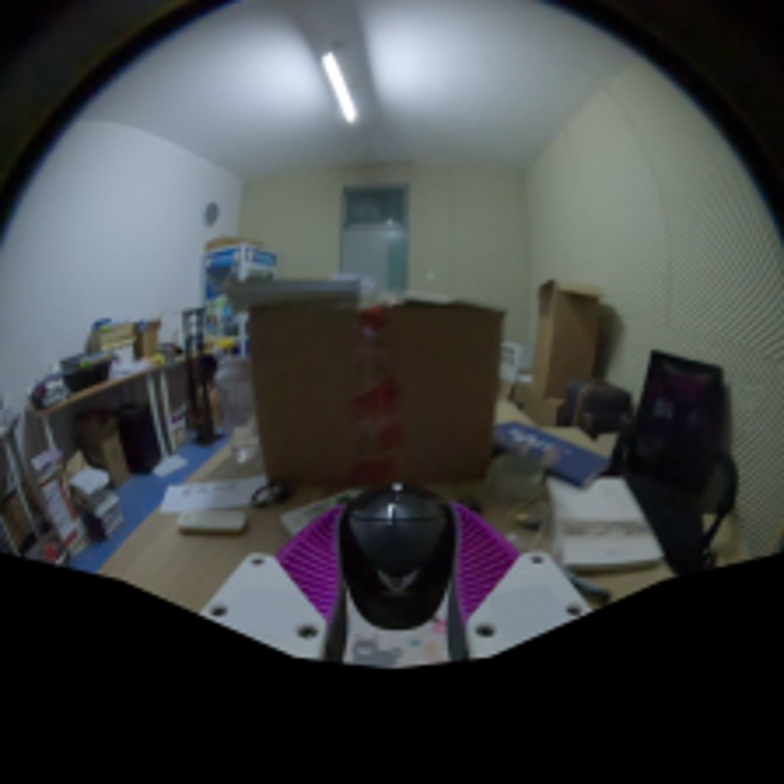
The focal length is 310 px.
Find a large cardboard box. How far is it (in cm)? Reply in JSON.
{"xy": [411, 397], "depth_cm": 49.3}
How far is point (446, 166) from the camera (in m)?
3.21
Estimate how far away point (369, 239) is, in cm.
352.9
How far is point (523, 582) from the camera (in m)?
0.08
